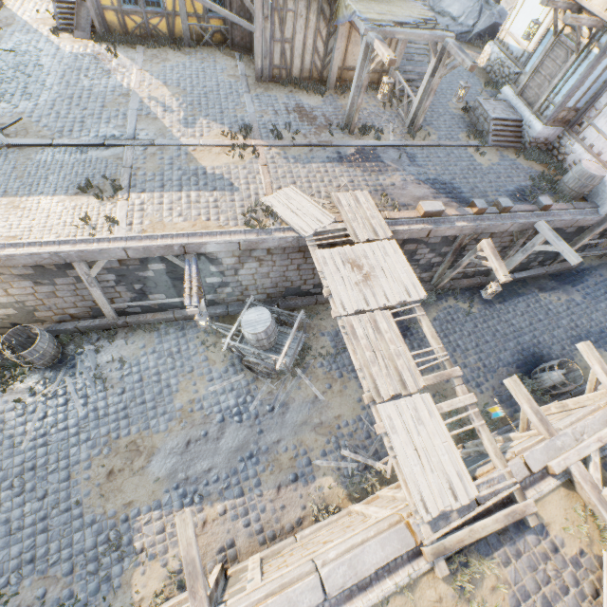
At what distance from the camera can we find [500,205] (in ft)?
33.4

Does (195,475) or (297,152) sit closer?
(195,475)

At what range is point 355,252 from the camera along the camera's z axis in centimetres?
834

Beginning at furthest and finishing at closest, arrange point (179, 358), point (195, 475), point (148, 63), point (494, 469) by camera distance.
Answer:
point (148, 63)
point (179, 358)
point (195, 475)
point (494, 469)

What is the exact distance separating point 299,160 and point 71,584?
12.9 meters

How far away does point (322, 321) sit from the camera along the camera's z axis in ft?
36.6

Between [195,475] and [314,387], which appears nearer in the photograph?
[195,475]

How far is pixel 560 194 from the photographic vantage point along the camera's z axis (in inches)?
447

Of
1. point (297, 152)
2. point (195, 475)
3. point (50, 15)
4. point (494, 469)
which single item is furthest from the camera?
point (50, 15)

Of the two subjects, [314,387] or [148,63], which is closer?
[314,387]

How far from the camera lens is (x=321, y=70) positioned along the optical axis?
42.4 ft

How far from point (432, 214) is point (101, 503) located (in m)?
12.3

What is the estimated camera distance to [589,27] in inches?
397

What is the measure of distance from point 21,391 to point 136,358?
9.96 ft

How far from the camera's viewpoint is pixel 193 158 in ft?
32.1

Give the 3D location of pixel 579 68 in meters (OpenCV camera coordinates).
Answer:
(9.82, -8.36, 10.81)

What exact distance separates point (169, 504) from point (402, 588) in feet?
19.2

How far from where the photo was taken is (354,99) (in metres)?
11.1

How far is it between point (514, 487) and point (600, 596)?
6.72 ft

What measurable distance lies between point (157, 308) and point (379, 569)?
8.84m

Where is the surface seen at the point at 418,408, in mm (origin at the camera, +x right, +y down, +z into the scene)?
(2412, 2193, 6352)

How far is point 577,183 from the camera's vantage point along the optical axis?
10.9m

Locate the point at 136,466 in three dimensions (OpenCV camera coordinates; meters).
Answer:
(-4.49, 4.37, 8.15)
